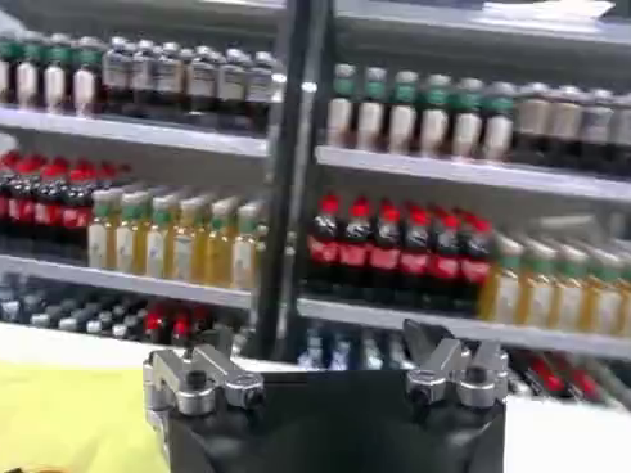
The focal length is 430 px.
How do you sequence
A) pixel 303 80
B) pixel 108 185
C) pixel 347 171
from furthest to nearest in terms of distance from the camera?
pixel 347 171, pixel 108 185, pixel 303 80

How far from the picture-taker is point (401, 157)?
0.981m

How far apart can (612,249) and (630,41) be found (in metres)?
0.483

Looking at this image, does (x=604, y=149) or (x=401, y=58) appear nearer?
(x=604, y=149)

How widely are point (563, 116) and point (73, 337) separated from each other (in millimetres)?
1057

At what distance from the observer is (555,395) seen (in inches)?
39.08

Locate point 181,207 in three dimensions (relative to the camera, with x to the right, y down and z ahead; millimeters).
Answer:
(-329, -71, 1044)

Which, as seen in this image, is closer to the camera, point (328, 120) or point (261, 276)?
point (261, 276)

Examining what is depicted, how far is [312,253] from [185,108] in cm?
48.2

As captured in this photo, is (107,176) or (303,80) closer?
(303,80)

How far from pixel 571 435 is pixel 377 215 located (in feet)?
2.182

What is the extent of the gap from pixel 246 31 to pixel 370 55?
36.0 cm

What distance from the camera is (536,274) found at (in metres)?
0.984

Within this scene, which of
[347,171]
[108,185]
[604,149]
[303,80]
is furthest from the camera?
[347,171]

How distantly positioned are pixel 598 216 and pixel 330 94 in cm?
90.1

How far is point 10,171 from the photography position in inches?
41.89

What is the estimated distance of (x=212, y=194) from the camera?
1202mm

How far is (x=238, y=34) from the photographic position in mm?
1229

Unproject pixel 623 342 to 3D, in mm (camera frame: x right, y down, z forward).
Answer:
(703, 242, 961)

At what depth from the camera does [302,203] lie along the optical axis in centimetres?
92.6

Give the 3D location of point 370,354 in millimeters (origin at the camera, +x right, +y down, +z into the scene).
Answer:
(139, 297, 1072)

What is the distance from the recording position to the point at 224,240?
103.7 centimetres

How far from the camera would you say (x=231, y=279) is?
1.035 metres
